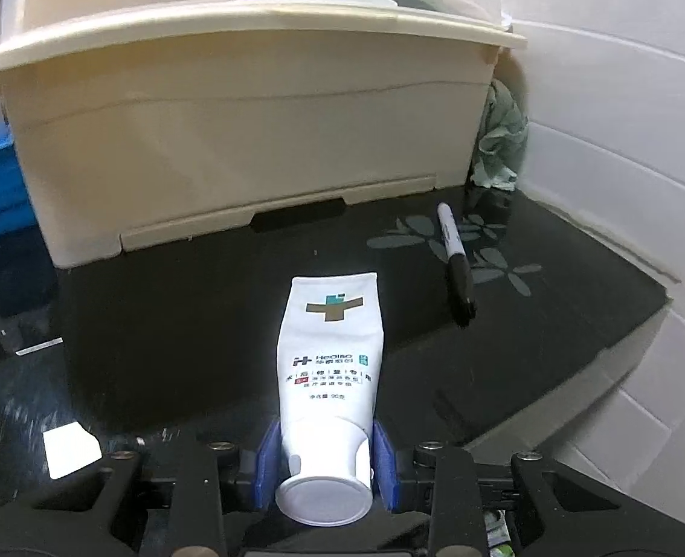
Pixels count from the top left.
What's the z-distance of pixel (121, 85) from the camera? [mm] 220 mm.
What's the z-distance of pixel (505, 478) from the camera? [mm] 89 mm.
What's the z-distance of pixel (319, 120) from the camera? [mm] 307 mm.
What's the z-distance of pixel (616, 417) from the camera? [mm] 370 mm.
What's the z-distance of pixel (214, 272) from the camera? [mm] 270 mm.
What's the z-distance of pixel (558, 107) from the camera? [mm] 360 mm.
